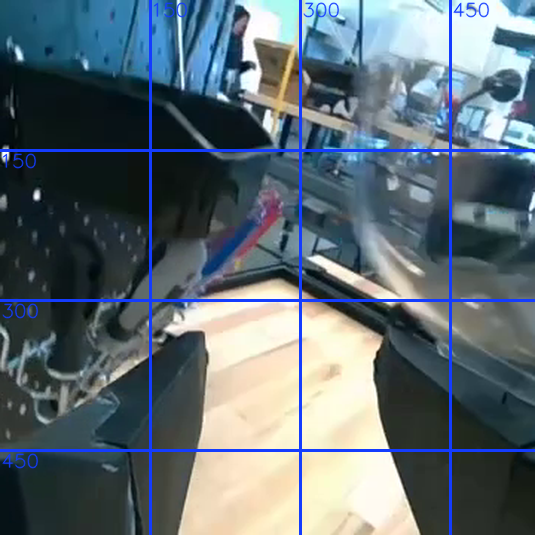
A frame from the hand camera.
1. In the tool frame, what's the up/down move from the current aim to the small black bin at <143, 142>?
1.5 in up
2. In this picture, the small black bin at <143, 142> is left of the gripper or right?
left
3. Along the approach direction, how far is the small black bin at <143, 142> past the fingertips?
roughly 4.2 in
